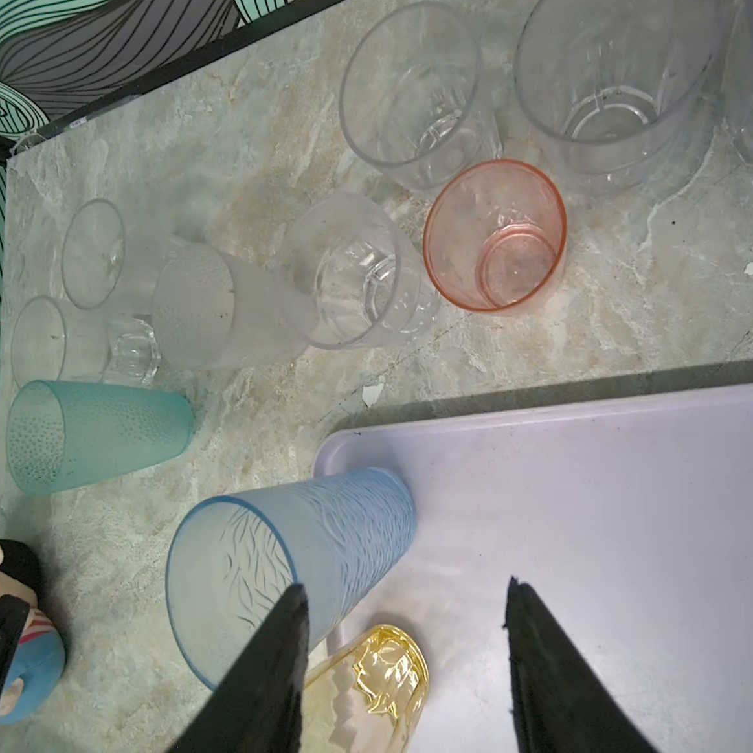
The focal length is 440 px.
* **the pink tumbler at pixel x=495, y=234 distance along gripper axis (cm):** 23.6
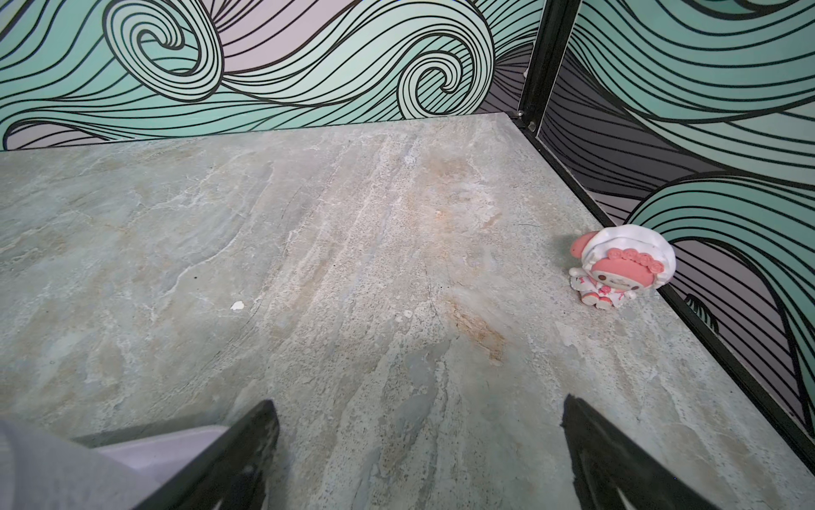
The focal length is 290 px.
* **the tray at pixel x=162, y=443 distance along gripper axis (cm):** 3.1
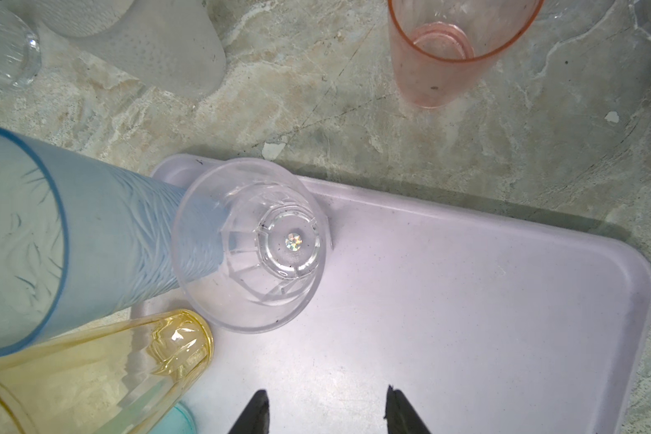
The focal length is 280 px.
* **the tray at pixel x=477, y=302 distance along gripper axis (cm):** 10.6
